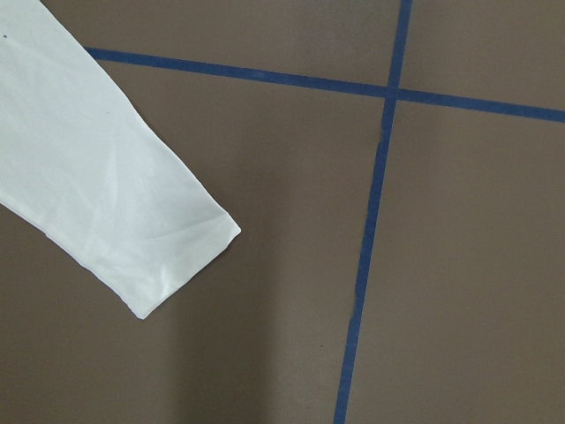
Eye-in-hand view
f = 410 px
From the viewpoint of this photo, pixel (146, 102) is 380 millimeters away.
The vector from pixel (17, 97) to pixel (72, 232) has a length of 140 millimeters.
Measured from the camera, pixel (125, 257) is 379 millimeters away.
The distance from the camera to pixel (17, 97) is 387 millimeters.
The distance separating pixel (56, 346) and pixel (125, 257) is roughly 109 millimeters.
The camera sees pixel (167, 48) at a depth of 379 millimeters.
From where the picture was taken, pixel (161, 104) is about 379 millimeters away.
